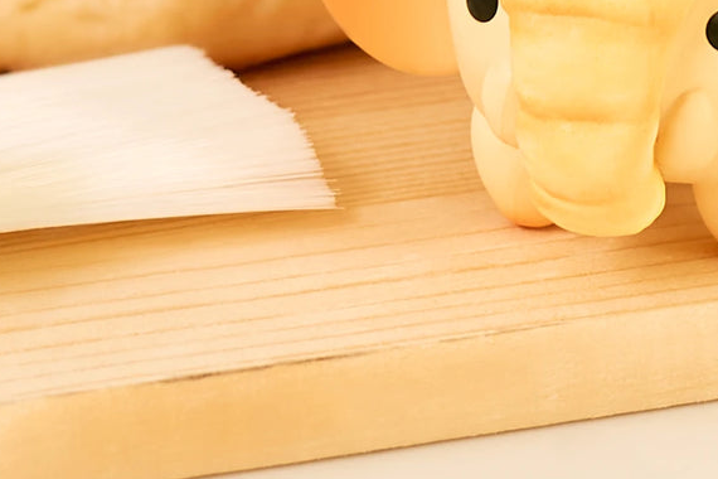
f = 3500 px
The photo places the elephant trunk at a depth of 12 inches.
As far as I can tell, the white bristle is 13 inches from the camera.
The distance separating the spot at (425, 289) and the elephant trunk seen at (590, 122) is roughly 1 inch.
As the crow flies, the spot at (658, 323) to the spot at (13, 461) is 2 inches.
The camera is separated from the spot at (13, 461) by 12 inches.
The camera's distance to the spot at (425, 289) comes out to 12 inches.
